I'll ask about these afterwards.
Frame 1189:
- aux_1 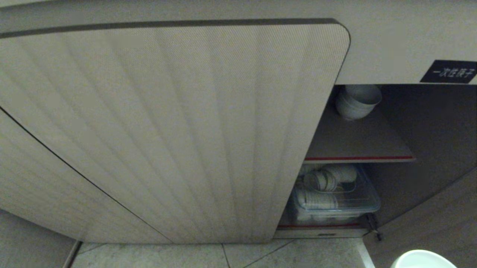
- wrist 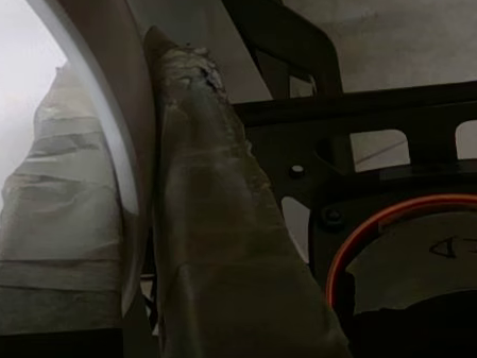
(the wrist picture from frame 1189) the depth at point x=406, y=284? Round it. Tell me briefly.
9 inches, roughly.
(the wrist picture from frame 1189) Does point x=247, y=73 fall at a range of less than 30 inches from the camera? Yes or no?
yes
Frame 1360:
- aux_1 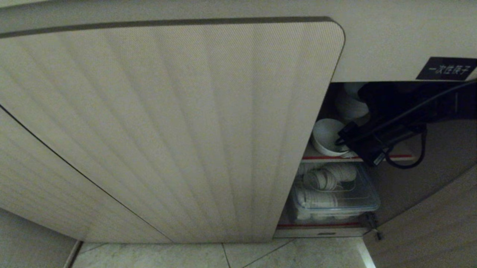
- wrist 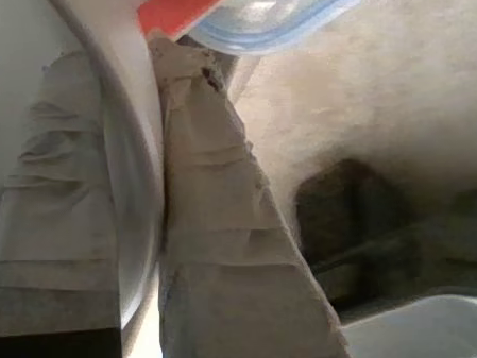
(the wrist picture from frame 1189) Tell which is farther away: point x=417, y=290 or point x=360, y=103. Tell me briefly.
Probably point x=360, y=103.
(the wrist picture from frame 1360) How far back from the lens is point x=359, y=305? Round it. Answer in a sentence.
The depth is 21 inches.
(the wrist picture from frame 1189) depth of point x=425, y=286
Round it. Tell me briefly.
9 inches.
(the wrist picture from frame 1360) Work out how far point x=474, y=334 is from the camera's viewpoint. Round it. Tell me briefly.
Maybe 20 inches.
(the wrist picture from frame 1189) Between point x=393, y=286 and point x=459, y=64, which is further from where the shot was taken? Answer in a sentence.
That would be point x=459, y=64.
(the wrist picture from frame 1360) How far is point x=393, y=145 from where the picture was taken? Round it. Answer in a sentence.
I'd say 28 inches.
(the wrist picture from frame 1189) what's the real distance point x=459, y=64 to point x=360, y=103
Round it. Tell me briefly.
About 19 inches apart.
